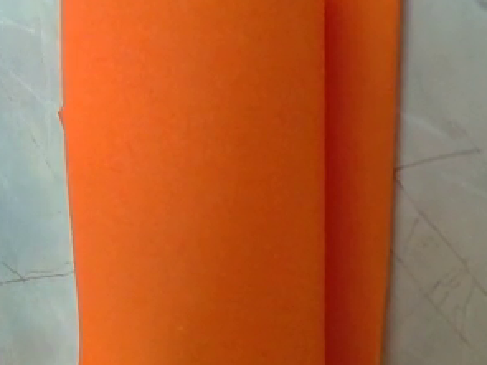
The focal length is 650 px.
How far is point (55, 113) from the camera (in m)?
0.112
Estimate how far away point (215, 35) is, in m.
0.065
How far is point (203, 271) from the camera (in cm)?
7.5
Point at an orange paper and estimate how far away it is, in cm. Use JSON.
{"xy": [230, 61], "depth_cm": 6.6}
